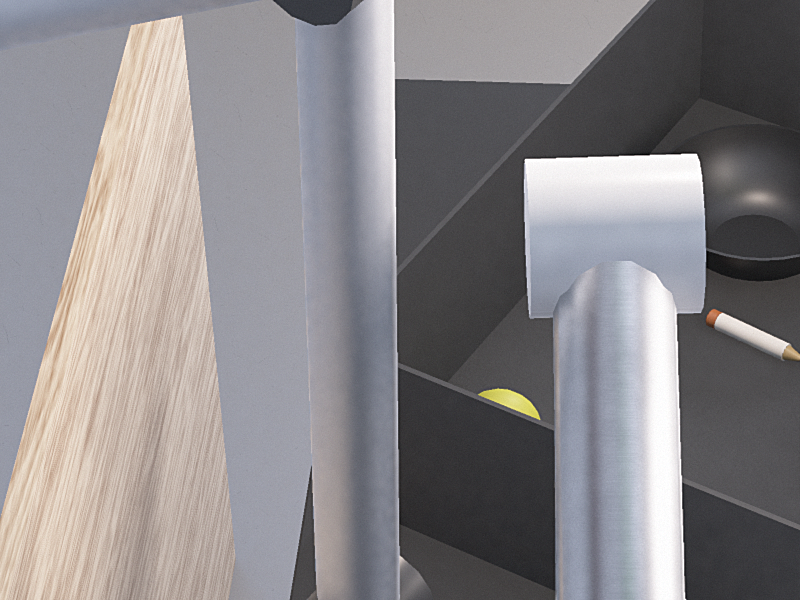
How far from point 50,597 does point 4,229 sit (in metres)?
1.464

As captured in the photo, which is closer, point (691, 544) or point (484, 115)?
point (691, 544)

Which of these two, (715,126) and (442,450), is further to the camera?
(715,126)

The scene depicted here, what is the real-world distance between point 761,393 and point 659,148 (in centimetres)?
32.9

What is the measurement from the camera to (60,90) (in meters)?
3.907

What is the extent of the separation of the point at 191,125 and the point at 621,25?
4.020 ft

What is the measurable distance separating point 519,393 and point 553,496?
0.786ft

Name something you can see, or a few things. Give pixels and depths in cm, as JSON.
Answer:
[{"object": "bowl", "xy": [750, 199], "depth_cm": 263.4}]

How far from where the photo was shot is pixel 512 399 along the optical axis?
2.367 m

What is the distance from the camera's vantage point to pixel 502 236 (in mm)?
2481

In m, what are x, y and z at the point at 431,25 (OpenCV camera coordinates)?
(0.042, -0.363, 3.987)

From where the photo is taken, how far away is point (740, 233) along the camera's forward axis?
2608 millimetres

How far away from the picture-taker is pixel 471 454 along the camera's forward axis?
2267 mm

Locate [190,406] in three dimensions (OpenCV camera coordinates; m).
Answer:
(-0.203, 0.103, 2.923)

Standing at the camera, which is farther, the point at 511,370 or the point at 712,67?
the point at 712,67

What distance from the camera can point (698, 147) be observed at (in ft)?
8.599

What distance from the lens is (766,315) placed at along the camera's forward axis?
253.3cm

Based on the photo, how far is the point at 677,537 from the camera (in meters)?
1.800
